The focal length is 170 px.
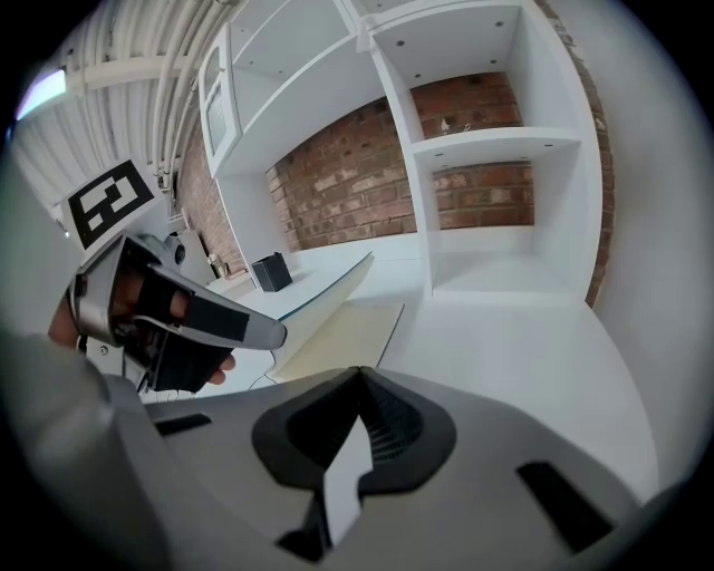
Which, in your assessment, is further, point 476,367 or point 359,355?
point 359,355

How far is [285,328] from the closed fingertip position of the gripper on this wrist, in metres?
0.063

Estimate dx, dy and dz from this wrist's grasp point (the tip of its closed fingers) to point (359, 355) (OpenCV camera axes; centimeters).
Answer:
(0.6, 4.2, 11.5)

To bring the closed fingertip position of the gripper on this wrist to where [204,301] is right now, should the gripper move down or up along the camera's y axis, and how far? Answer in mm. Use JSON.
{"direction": "up", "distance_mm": 44}

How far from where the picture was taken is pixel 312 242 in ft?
2.715

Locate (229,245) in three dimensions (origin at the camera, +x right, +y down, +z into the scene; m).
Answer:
(-1.337, -0.407, 1.442)

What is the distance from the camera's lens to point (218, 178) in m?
0.492

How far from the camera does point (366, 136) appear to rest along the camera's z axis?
0.465 metres

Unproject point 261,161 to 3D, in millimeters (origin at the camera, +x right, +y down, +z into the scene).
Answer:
(-410, -518, 546)

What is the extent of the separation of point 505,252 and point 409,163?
35.0 cm

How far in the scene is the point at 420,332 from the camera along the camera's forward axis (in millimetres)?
233

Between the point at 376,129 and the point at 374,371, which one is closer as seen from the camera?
the point at 374,371

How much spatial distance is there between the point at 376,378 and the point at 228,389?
0.900 feet

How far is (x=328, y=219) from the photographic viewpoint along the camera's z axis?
712mm

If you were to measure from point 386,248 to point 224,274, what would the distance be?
7.105 ft

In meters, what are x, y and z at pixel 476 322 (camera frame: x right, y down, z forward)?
(0.170, 0.054, 0.215)

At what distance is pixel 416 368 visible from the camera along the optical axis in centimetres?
18.3

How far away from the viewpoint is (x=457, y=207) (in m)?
0.450

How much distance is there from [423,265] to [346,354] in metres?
0.194

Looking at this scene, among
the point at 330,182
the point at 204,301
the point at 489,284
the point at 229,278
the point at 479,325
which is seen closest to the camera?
the point at 204,301

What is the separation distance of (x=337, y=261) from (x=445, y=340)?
54.8cm

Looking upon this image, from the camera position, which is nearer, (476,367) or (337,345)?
(476,367)

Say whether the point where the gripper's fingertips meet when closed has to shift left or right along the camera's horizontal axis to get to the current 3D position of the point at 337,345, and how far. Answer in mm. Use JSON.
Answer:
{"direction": "left", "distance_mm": 28}

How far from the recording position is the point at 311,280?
0.583 m

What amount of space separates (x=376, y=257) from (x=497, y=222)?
16.00 inches

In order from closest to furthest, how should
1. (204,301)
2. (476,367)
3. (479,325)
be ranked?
1. (204,301)
2. (476,367)
3. (479,325)

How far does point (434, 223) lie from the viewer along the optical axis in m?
0.349
